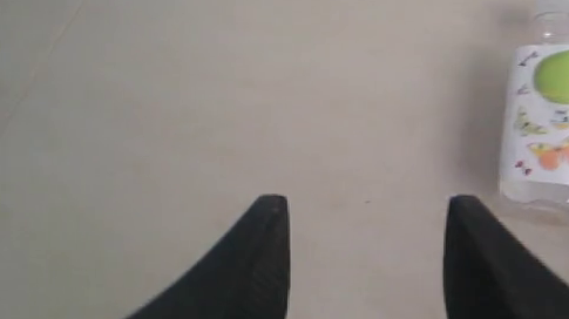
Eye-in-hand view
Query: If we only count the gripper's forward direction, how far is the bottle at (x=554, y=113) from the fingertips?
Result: 27.5 cm.
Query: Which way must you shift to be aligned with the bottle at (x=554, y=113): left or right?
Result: Right.
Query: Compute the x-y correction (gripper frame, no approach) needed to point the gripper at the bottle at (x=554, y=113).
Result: 13.6 cm to the right, then 9.4 cm down.
